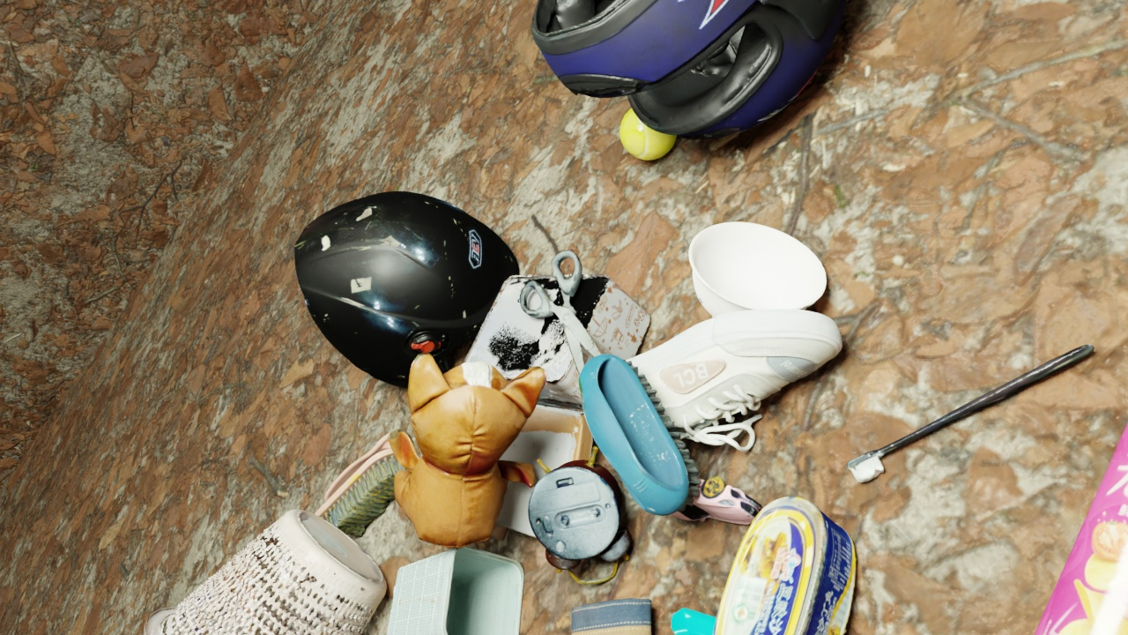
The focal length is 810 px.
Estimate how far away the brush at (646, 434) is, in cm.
64.5
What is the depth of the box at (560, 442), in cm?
84.7
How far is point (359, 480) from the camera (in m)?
1.007
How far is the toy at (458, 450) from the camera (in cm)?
75.3
